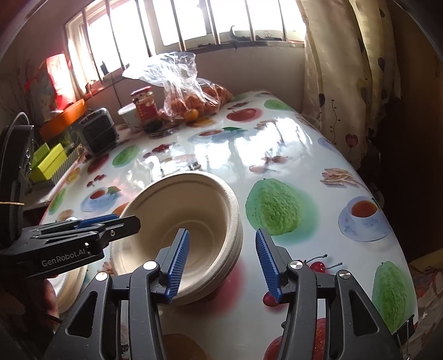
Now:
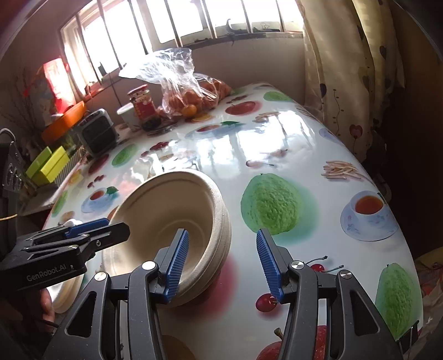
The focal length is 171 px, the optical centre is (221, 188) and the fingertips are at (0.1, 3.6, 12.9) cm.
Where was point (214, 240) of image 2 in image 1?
[231, 238]
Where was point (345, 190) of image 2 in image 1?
[342, 195]
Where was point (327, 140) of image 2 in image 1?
[325, 149]
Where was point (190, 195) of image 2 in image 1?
[202, 197]
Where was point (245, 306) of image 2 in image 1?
[253, 302]
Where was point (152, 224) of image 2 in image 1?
[159, 224]
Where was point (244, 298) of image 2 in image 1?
[252, 294]
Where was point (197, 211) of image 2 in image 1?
[207, 212]
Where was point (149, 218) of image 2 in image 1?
[156, 217]
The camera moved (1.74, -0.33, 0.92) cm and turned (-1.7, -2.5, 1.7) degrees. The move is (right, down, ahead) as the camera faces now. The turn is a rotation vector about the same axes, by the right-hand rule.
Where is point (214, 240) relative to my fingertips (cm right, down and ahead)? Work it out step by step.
Same point in image 1: (231, 238)
Lens distortion: small
With the camera's turn undone = (231, 238) rotated by (1.7, 2.5, -1.7) degrees = (240, 232)
Parallax in x = 240 - 214 = 26 px
Pixels from centre = 240 - 221 = 19 px
Depth = (focal length × move right - pixels from centre × move ahead) / parallax = (171 × 1.74 - 19 × 0.92) / 26 = (297.54 - 17.48) / 26 = 280.06 / 26 = 10.8 cm
Right of the camera = (x - centre x) × depth / focal length = (214 - 221) × 10.8 / 171 = -0.4 cm
Down from the camera = (y - centre y) × depth / focal length = (240 - 188) × 10.8 / 171 = 3.3 cm
Offset = (right, down, depth) - fingertips = (-0.4, 3.3, 10.8) - (0.1, 3.6, 12.9) = (-0.5, -0.3, -2.1) cm
Would the fingertips close on that exact spot? yes
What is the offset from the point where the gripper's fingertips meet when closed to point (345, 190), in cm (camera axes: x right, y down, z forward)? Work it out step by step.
Same point in image 1: (342, 195)
Lens distortion: too large to triangulate
Depth by eye ≈ 17.0 cm
Right of the camera ≈ 15.3 cm
Down from the camera ≈ 0.3 cm
Offset = (right, down, depth) - fingertips = (15.3, 0.3, 17.0) - (0.1, 3.6, 12.9) = (15.2, -3.3, 4.1) cm
Would the fingertips close on that exact spot? no
